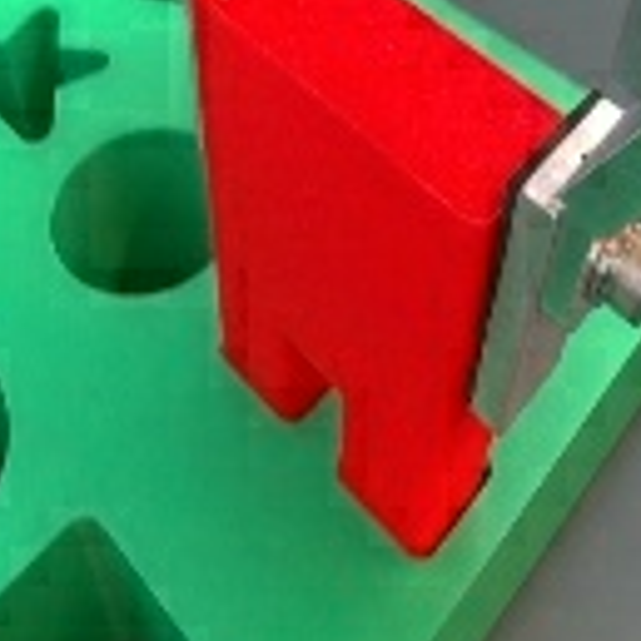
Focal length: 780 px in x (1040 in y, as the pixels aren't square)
Using depth, how far is the surface at 116,554 from the surface at 181,196? Round it. Say it as you would aloud.
Ten centimetres
I want to know how far the surface at 335,106 is from the camera. Round it. Say it as you would aloud.
Twelve centimetres
So how far away from us is the surface at 236,300 in this picture? Round it. Say it as you would aloud.
Seventeen centimetres
As seen in the photo, which lies farther from the camera: the surface at 181,196 or the surface at 17,479?
The surface at 181,196
